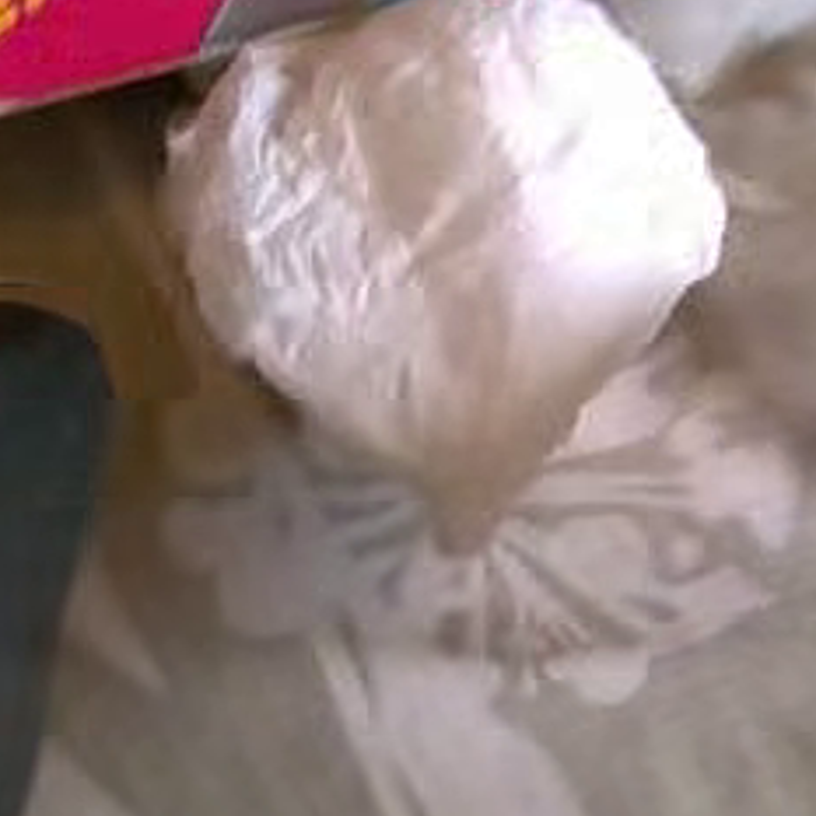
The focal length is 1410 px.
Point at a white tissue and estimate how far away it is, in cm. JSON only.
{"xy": [446, 208], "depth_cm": 10.3}
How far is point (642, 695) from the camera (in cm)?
14.2
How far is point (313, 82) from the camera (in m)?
0.105
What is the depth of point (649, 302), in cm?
10.4
